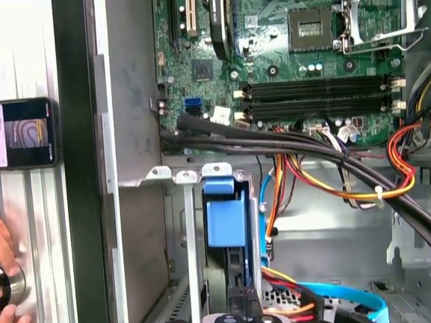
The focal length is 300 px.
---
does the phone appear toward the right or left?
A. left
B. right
A

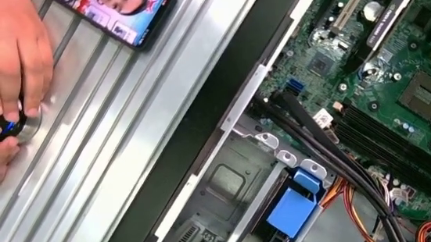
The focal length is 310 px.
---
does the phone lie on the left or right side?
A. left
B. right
A

